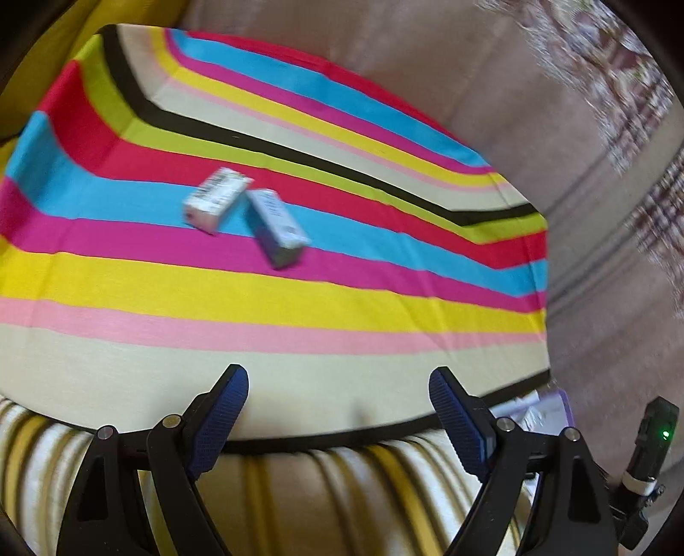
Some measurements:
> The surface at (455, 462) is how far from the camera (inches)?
about 6.2 in
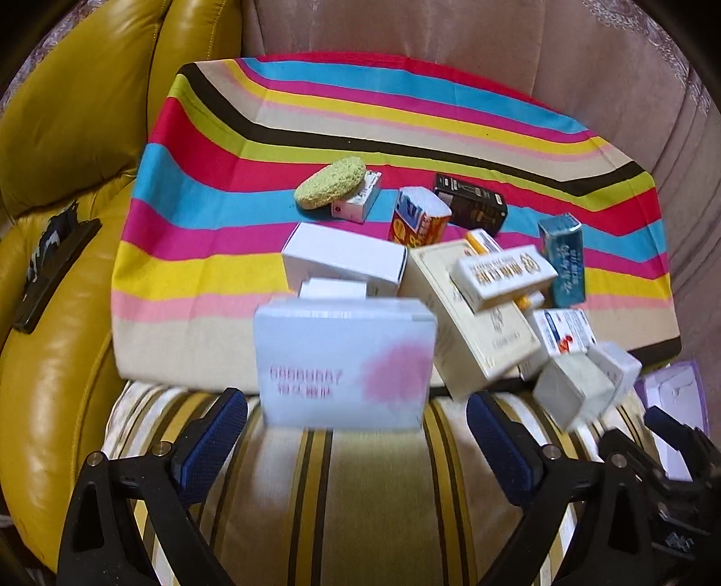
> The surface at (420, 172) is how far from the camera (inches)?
about 13.6 in
